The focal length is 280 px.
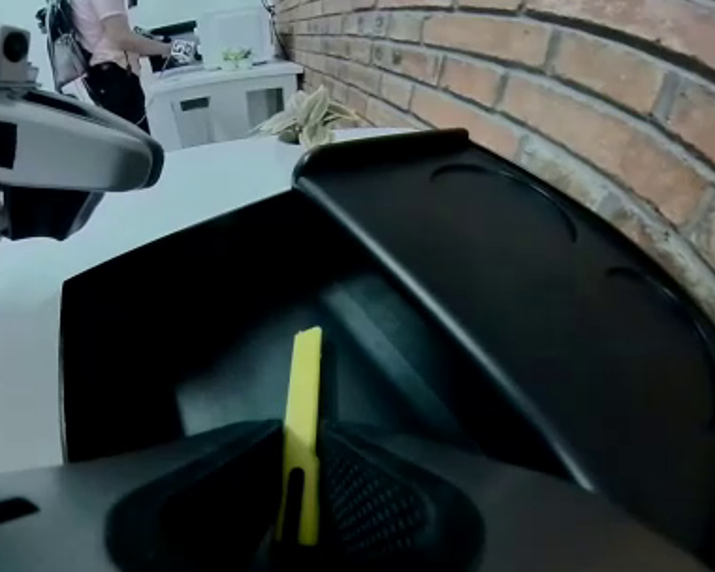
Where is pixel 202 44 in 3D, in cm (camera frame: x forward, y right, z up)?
(82.9, -59.0, 100.2)

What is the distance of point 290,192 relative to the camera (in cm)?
13.8

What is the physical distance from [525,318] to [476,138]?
13.19 inches

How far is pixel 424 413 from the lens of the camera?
13.2 centimetres

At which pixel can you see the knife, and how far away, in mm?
[303,424], 109 mm

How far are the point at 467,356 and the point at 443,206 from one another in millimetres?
77

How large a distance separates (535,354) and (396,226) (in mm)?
71

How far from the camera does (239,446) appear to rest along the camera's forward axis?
0.08 m

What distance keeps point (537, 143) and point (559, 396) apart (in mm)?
294

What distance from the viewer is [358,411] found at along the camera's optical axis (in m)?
0.13

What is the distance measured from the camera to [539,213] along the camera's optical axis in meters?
0.14

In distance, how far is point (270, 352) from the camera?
144 millimetres

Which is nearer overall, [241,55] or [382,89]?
[382,89]

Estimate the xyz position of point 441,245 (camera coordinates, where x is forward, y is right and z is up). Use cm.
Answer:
(11.5, 3.4, 1.6)

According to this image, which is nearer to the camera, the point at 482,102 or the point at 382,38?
the point at 482,102

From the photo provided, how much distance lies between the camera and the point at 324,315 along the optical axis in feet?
0.53

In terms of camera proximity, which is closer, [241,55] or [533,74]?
[533,74]

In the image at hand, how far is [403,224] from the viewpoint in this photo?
0.398 feet
